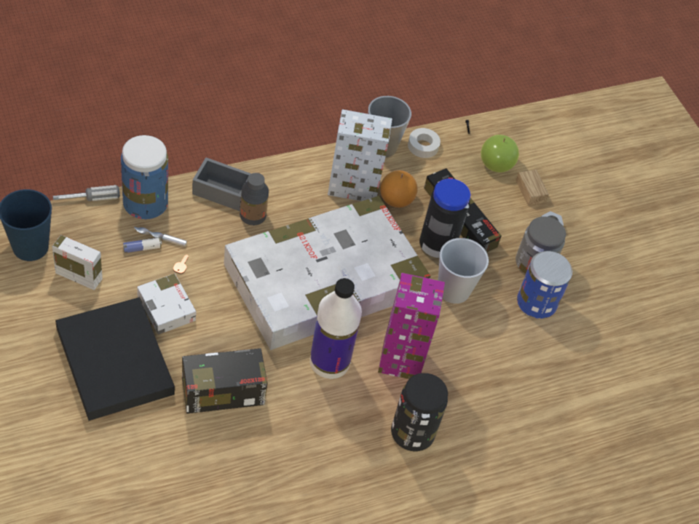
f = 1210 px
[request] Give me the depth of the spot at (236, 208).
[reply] Roughly 2.22 m
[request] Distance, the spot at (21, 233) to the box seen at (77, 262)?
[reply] Roughly 0.10 m
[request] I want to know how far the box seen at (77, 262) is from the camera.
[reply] Roughly 2.03 m
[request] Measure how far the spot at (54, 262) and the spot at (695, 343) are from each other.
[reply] Roughly 1.13 m
